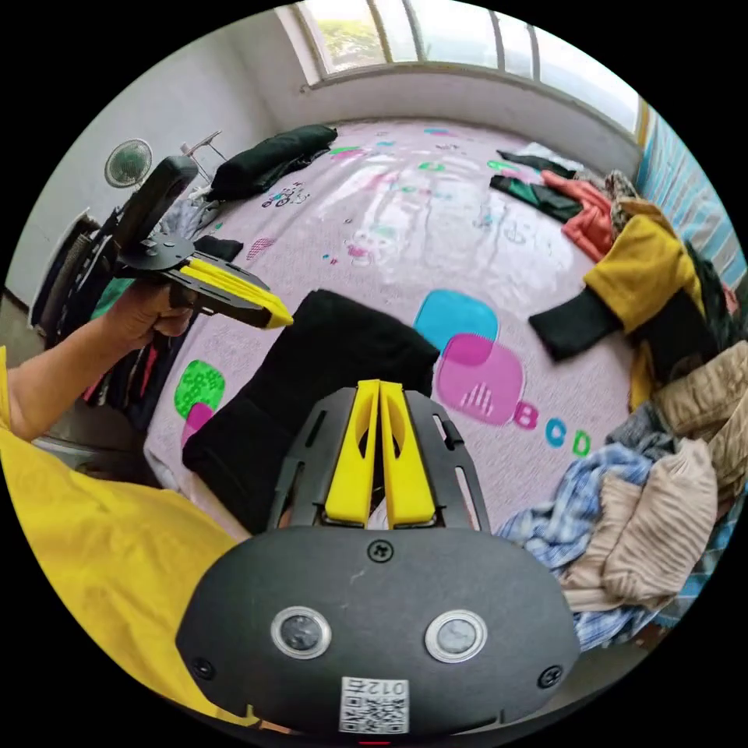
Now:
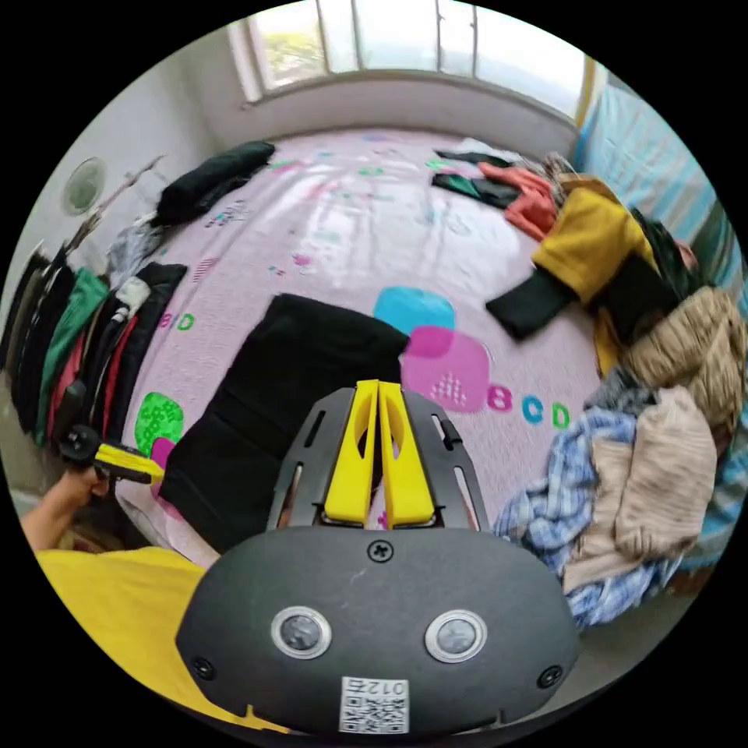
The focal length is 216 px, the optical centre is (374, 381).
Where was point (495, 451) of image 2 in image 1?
[511, 465]
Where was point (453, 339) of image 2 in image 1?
[492, 350]
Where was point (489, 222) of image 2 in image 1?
[546, 233]
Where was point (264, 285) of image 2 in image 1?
[316, 272]
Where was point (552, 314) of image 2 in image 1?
[594, 339]
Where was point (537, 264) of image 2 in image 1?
[587, 285]
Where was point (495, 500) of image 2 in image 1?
[501, 512]
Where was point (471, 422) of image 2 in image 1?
[494, 434]
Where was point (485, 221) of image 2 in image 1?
[541, 232]
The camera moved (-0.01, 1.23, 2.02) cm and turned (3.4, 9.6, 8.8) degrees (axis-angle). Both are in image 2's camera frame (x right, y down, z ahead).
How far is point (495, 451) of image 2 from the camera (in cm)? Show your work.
In image 1: (511, 465)
Lens distortion: too large to triangulate
Depth by eye: about 27.3 cm
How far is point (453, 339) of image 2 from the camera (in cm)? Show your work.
In image 1: (492, 350)
Lens distortion: too large to triangulate
Depth by eye: about 33.1 cm
